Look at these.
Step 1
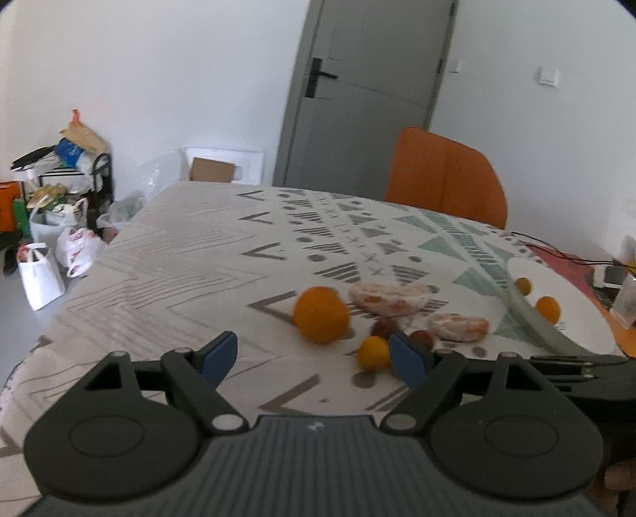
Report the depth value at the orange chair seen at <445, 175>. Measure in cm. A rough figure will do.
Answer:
81 cm
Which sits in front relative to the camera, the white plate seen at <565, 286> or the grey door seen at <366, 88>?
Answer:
the white plate
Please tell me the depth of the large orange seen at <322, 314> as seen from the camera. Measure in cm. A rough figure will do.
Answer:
20 cm
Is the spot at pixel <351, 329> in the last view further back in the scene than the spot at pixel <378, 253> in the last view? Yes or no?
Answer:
no
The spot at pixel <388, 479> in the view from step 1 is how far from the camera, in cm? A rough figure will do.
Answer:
4 cm
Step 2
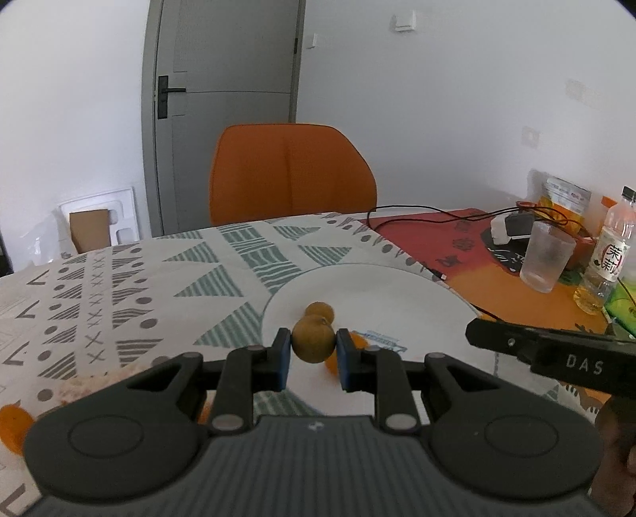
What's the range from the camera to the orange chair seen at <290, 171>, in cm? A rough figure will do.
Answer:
77 cm
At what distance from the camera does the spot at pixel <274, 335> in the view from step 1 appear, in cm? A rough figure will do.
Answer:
21 cm
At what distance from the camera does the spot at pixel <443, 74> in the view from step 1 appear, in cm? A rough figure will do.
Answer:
141 cm
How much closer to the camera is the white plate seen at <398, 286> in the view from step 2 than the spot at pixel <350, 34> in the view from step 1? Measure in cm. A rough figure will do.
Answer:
93 cm
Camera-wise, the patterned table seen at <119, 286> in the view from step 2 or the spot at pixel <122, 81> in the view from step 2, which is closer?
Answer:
the patterned table seen at <119, 286> in the view from step 2
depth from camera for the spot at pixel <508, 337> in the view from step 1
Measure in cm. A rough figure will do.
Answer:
26 cm
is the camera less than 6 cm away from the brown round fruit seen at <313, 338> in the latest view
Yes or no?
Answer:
no
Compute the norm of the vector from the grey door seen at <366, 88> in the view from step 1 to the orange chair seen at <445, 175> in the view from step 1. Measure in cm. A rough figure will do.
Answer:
96 cm
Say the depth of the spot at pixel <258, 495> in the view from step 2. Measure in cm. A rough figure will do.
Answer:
4 cm
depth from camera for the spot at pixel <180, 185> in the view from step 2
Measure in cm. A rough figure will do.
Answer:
144 cm
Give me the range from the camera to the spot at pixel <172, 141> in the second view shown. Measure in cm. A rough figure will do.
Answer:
131 cm
